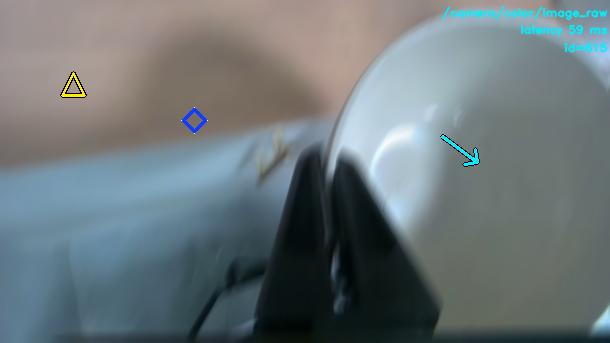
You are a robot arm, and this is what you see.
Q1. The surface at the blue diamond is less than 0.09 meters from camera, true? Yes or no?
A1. no

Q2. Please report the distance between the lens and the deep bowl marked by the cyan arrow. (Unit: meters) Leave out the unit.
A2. 0.189

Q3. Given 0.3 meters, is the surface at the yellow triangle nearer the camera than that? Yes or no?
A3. yes

